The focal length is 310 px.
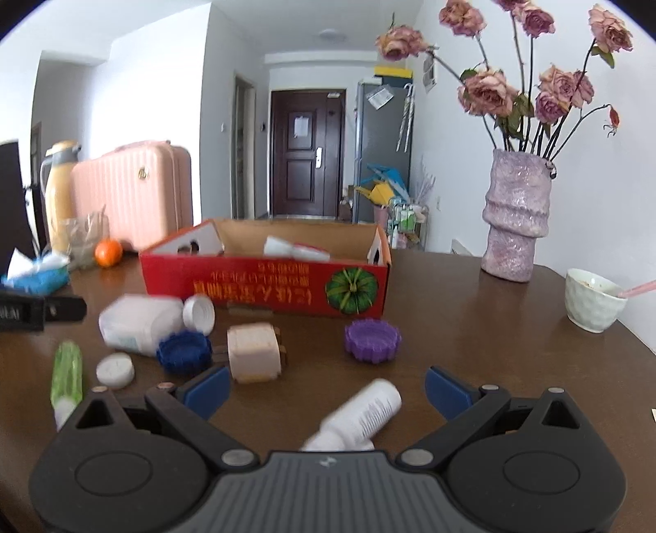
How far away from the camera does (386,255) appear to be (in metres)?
0.352

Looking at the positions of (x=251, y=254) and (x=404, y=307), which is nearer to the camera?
(x=404, y=307)

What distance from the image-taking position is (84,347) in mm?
266

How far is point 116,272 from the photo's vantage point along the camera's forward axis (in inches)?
18.94

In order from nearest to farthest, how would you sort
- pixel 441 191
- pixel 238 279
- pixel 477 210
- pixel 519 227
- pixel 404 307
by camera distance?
pixel 238 279 < pixel 404 307 < pixel 519 227 < pixel 477 210 < pixel 441 191

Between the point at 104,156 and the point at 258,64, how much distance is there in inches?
163.82

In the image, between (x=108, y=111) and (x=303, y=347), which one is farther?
(x=108, y=111)

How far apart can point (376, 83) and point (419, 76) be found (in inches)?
19.12

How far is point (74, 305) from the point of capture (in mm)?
155

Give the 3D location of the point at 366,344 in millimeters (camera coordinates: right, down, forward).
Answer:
(34, 44, 277)

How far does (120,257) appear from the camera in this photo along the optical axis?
0.523 meters

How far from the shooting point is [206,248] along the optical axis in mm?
521

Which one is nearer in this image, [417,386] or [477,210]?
[417,386]

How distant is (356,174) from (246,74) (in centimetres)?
211.9

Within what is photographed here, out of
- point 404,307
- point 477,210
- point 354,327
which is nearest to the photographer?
point 354,327

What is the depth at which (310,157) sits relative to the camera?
4.397 metres

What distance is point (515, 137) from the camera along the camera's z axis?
399 mm

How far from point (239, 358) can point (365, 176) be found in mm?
2909

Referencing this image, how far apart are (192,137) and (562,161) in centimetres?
283.7

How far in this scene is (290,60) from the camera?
137.79 inches

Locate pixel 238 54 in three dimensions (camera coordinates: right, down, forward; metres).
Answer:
(-1.081, -2.883, 2.669)

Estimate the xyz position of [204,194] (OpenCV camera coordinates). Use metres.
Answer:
(-1.229, -1.008, 2.727)

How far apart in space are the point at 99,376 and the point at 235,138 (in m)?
3.775
